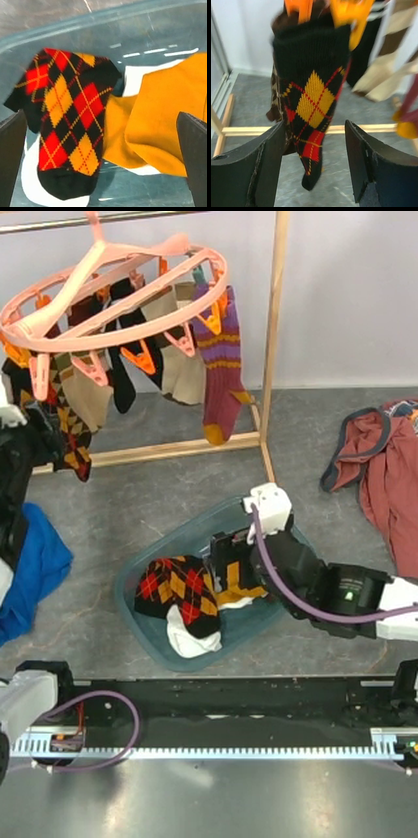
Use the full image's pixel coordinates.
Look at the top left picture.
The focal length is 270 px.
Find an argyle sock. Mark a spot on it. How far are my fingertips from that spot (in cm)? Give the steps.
Where the fingertips would meet: at (101, 119), depth ≈ 14.9 cm
Argyle sock: at (66, 115), depth ≈ 31.5 cm
Ahead = object depth - fingertip depth = 31.5 - 14.9 = 16.6 cm
Right of the fingertips ≈ -4.3 cm
Down from the fingertips ≈ 1.9 cm
Straight-line distance = sqrt(ahead^2 + right^2 + down^2) = sqrt(16.6^2 + (-4.3)^2 + 1.9^2) = 17.3 cm
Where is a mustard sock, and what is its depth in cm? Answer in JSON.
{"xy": [168, 115], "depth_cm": 29.9}
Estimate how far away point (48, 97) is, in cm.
31.8
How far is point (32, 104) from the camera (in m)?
0.37
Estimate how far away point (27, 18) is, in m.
0.43
